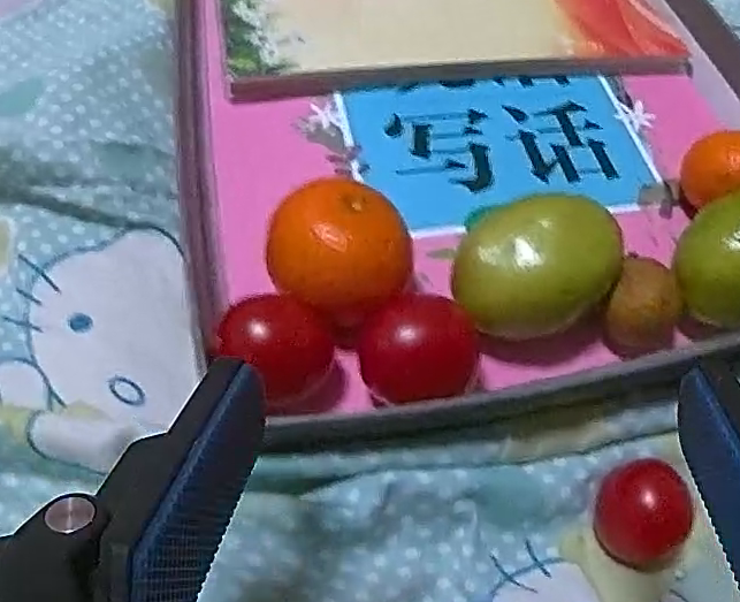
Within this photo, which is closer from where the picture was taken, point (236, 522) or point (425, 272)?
point (236, 522)

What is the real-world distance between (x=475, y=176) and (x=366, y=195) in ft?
0.208

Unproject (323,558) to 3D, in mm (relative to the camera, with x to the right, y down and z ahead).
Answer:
(-12, 62, 162)

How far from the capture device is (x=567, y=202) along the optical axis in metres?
0.193

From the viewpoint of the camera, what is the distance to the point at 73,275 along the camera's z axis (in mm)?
202

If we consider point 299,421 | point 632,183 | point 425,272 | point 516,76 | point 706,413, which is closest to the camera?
point 706,413

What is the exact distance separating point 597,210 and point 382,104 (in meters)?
0.097

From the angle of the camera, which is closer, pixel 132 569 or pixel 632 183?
pixel 132 569

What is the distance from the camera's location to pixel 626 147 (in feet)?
0.843

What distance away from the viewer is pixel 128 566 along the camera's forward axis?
0.075 metres

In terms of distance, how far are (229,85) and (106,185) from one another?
6.5 cm

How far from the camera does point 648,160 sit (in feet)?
0.837

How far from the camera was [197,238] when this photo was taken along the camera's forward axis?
193 millimetres

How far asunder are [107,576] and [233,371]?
0.150 feet

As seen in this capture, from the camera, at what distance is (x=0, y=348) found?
0.191 meters

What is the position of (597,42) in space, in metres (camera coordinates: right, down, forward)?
(0.096, -0.110, 0.277)

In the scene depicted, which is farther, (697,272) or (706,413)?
(697,272)

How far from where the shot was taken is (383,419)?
0.163 meters

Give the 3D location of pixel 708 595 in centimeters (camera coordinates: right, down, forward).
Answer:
(9.5, 9.1, 18.1)

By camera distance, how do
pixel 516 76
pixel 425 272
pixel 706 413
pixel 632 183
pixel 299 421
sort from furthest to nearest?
pixel 516 76, pixel 632 183, pixel 425 272, pixel 299 421, pixel 706 413

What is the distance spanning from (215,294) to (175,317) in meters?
0.014

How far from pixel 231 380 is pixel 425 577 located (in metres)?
0.089

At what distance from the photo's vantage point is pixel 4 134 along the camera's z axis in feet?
0.662
